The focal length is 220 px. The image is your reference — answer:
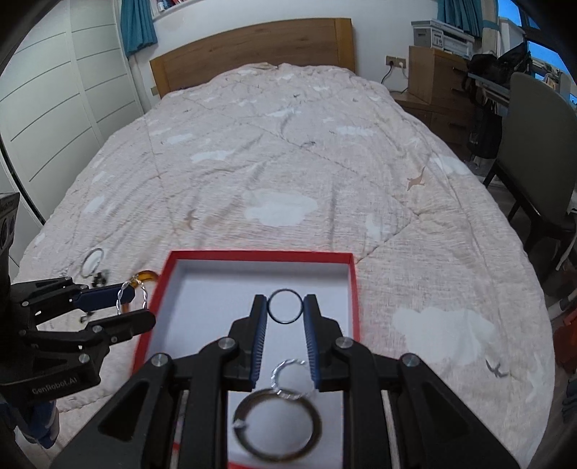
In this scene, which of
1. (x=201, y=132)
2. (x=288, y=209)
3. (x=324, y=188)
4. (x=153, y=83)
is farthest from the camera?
(x=153, y=83)

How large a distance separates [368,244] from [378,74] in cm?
169.4

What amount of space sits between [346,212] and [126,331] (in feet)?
0.906

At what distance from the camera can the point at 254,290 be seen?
0.232 meters

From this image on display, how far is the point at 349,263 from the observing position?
8.12 inches

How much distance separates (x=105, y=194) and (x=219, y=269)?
0.494 m

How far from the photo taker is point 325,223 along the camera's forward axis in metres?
0.279

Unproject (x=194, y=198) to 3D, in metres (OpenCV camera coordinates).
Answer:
(-0.157, -0.076, 0.356)

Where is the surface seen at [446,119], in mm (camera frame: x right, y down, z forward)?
(1089, -831, 1017)

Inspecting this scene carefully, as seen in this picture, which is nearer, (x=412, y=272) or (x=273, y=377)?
(x=273, y=377)

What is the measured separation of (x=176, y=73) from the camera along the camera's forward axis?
1.198 meters

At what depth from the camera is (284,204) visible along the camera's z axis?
31.4 centimetres

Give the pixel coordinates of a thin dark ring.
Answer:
(284,307)

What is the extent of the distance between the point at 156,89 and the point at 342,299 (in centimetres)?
214.4

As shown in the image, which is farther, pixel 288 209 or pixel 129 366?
pixel 288 209

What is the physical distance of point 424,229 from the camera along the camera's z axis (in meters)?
0.249

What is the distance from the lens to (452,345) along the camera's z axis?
0.492ft

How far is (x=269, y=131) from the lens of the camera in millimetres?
527
